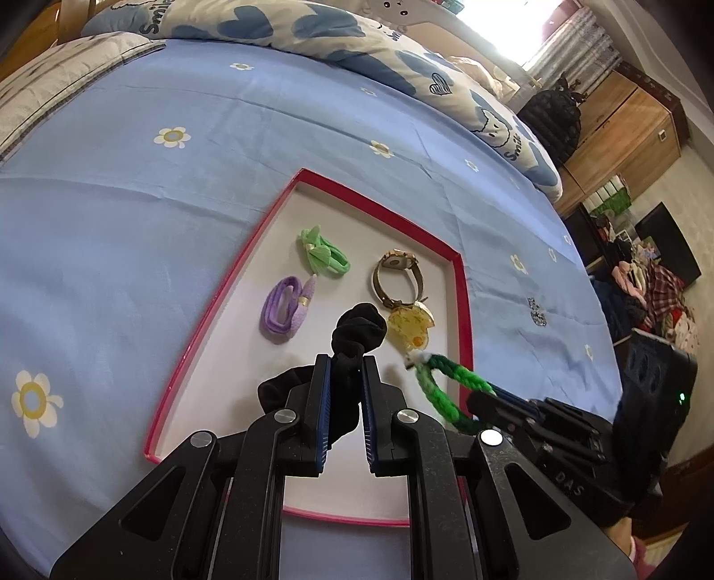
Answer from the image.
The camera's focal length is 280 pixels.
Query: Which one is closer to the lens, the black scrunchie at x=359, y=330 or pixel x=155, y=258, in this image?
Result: The black scrunchie at x=359, y=330
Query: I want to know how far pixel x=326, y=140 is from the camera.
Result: ~352 millimetres
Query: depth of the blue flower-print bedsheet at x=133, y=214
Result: ~178 millimetres
